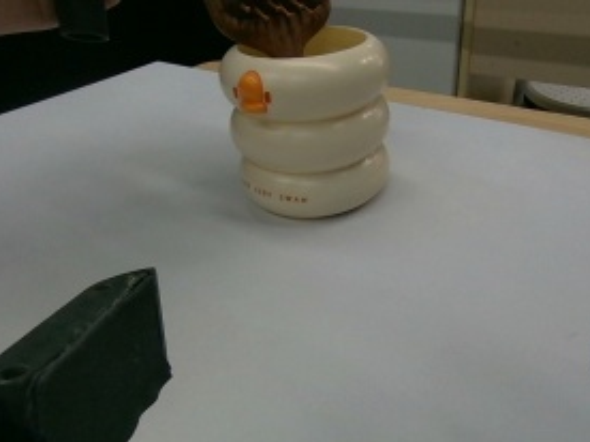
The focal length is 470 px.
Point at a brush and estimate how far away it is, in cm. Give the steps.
Pixel: (272, 24)
Opposite edges: (216, 28), (321, 28)
Apparent span = 321 - 216 = 105 px
Real span ≈ 6.3 cm
Depth = focal length × real span / apparent span = 470 × 6.3 / 105 = 28.2 cm
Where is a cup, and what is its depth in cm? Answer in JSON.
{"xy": [313, 129], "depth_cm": 26.4}
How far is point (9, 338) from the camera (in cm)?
23.4
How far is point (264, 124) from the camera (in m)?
0.27
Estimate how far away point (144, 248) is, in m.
0.29
